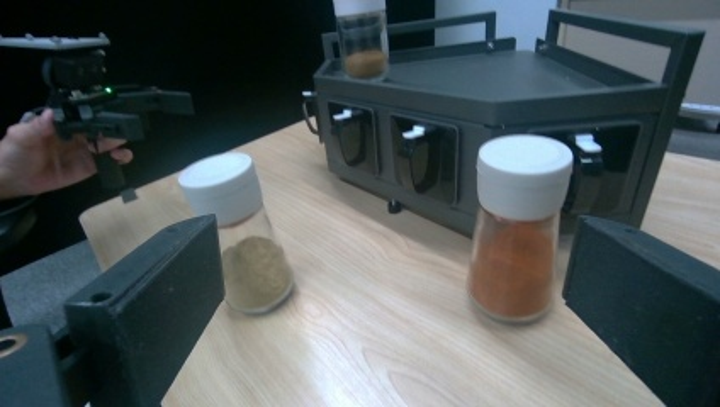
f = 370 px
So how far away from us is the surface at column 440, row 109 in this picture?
The camera is 33.6 centimetres from the surface at column 440, row 109.

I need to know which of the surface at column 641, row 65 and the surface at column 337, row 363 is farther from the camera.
The surface at column 641, row 65, by depth.

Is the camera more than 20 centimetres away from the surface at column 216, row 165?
Yes.

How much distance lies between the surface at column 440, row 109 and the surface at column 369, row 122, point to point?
The distance is about 10.4 centimetres.

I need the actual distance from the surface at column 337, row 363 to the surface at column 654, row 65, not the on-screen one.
It's about 163.1 centimetres.

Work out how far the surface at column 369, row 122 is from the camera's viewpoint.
Roughly 41.8 centimetres from the viewpoint.

